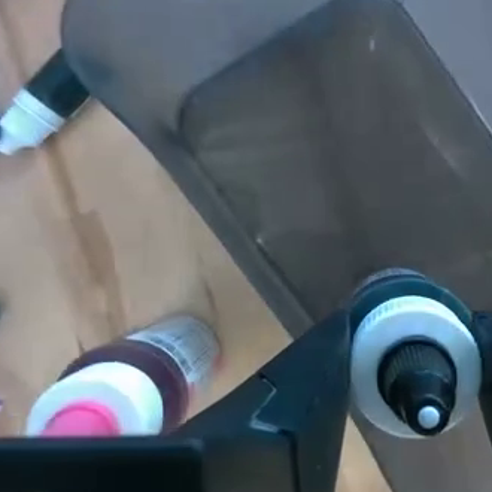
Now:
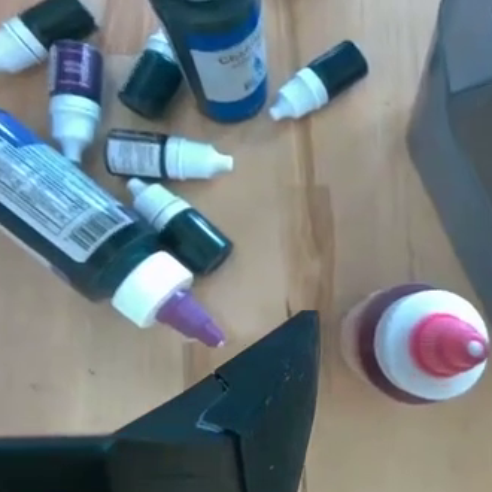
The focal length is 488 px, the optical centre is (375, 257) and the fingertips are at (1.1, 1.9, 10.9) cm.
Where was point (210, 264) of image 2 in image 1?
out of view
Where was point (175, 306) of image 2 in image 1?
out of view
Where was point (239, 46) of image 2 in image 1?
out of view
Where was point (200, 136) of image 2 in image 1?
out of view
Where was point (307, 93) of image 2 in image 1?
[31, 118]
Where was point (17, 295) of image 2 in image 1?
out of view
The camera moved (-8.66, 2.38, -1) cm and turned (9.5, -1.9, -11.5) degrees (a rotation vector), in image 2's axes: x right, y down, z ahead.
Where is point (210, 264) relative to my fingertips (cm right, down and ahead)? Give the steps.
Match in image 1: out of view, so can't triangulate
Estimated depth ~ 19.2 cm
Right of the camera = (x - centre x) * depth / focal length = (210 - 375) * 19.2 / 488 = -6.5 cm
Down from the camera = (y - centre y) * depth / focal length = (264 - 257) * 19.2 / 488 = 0.3 cm
Offset = (right, down, depth) - fingertips = (-6.5, 0.3, 19.2) - (1.1, 1.9, 10.9) = (-7.6, -1.6, 8.3) cm
Would closing now pinch that exact spot? no
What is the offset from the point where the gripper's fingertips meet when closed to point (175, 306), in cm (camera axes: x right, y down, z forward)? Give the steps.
Match in image 1: out of view, so can't triangulate
Estimated depth ~ 17.7 cm
Right of the camera = (x - centre x) * depth / focal length = (175 - 375) * 17.7 / 488 = -7.3 cm
Down from the camera = (y - centre y) * depth / focal length = (306 - 257) * 17.7 / 488 = 1.8 cm
Offset = (right, down, depth) - fingertips = (-7.3, 1.8, 17.7) - (1.1, 1.9, 10.9) = (-8.4, -0.1, 6.8) cm
Would closing now pinch that exact spot? no
